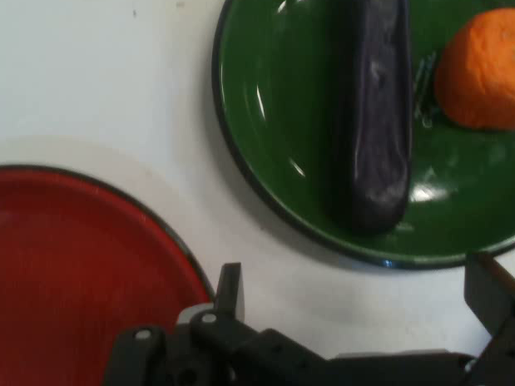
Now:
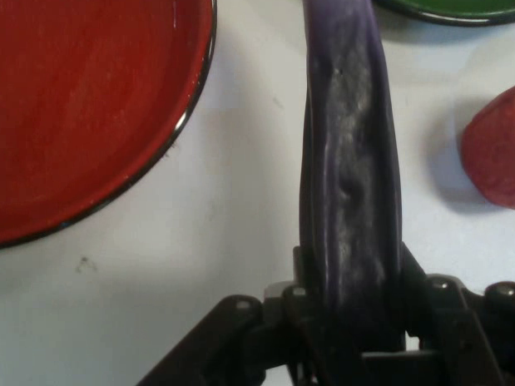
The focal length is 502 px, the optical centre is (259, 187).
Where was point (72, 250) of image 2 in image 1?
out of view
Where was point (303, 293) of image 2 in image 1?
on the gripper
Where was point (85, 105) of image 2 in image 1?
out of view
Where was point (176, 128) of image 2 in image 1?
out of view
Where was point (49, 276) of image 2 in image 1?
out of view
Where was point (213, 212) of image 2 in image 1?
out of view
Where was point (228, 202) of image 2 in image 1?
out of view
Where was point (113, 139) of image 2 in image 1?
out of view
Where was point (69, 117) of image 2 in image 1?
out of view
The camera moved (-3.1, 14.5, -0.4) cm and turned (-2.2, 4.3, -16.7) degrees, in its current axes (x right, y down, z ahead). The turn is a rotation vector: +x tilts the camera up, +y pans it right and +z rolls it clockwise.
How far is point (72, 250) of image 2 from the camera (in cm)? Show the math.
Same point in image 1: out of view, so can't triangulate
Estimated depth ≈ 26.7 cm
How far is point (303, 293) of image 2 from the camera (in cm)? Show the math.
Same point in image 1: it moves with the camera, so can't triangulate
Estimated depth ≈ 13.1 cm
